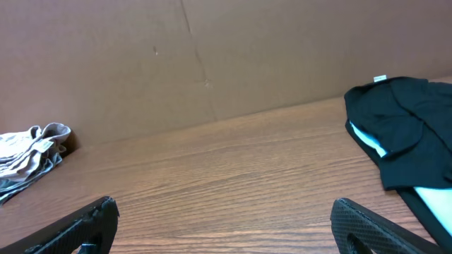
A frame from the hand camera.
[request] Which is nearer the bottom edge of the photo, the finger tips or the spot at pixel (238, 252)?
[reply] The spot at pixel (238, 252) is closer to the bottom edge than the finger tips.
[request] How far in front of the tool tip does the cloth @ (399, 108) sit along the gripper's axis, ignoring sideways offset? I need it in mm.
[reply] Around 305 millimeters forward.
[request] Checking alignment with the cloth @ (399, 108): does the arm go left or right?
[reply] That's right.
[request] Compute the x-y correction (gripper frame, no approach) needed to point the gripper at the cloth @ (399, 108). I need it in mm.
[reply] You'd move 305 millimeters right and 66 millimeters down.
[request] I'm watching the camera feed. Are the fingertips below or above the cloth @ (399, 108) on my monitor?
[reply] The fingertips appear below the cloth @ (399, 108) in the picture.
